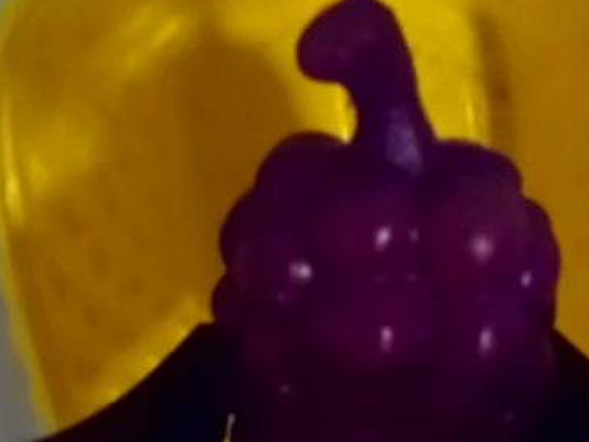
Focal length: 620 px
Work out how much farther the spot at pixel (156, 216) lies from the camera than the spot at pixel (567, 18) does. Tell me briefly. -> Roughly 57 millimetres.
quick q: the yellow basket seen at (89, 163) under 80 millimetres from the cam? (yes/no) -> No.
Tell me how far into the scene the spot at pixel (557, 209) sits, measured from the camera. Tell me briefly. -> Roughly 209 millimetres from the viewpoint.
